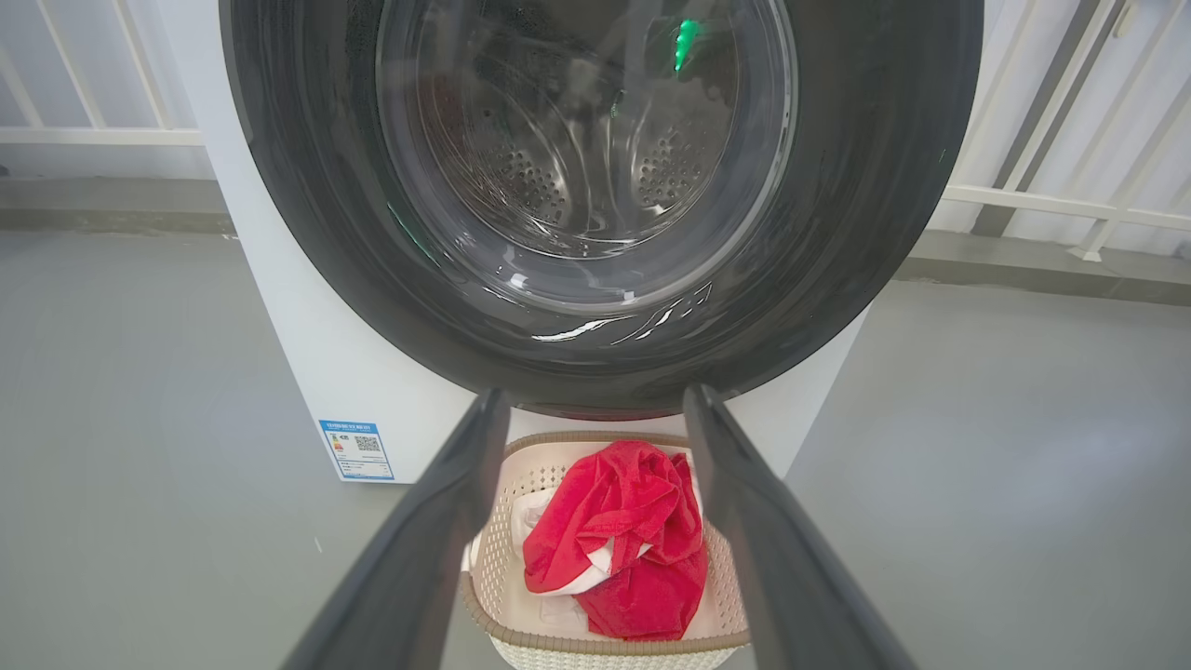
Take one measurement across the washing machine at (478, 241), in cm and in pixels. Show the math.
Physical size: about 57.5 cm
Edge pixels: (241, 241), (914, 241)
Size in the image = 914 - 241 = 673 px
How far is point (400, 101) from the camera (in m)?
0.369
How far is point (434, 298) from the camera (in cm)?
41.9
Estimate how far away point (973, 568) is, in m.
0.621
